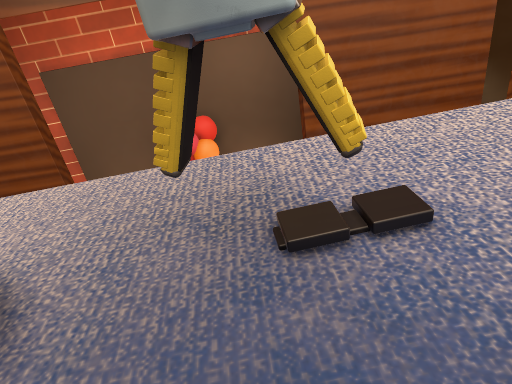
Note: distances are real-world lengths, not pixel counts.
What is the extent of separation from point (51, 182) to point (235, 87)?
910 mm

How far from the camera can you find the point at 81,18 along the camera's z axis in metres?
1.388

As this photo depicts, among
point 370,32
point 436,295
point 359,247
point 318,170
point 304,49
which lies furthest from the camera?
point 370,32

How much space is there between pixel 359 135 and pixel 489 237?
137 mm

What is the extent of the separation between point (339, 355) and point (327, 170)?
227 mm

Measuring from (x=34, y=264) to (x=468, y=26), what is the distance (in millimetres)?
995

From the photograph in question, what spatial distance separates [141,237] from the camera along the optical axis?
1.084 ft

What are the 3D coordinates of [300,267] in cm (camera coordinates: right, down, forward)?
(3.3, 5.6, 26.1)

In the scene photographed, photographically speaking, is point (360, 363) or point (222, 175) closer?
point (360, 363)

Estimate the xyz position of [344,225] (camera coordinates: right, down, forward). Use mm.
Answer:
(69, 26, 272)

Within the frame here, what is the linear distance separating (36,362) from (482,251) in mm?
307

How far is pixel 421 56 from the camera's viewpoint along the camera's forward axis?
86.1 centimetres

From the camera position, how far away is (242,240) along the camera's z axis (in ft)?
0.988

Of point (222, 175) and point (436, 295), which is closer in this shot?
point (436, 295)

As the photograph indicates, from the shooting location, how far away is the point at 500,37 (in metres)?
2.255

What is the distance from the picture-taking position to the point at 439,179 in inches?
13.21

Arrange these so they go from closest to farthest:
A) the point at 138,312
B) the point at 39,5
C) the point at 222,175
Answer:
the point at 138,312, the point at 222,175, the point at 39,5

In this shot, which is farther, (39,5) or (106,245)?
(39,5)

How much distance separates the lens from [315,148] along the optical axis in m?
0.445

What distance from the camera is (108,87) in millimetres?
1506

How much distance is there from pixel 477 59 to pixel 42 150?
3.625ft

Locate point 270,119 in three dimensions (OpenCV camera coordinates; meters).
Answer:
(0.068, -0.342, 1.657)

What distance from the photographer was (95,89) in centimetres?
150.4
